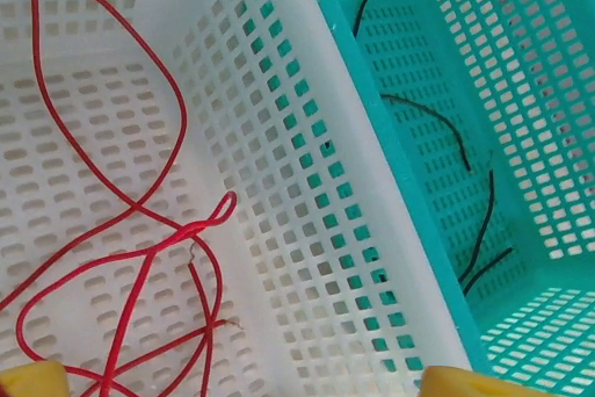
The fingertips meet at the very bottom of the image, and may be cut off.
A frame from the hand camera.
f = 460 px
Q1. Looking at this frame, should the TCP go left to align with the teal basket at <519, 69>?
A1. No

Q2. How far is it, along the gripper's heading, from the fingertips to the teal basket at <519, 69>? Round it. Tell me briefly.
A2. Roughly 0.32 metres.

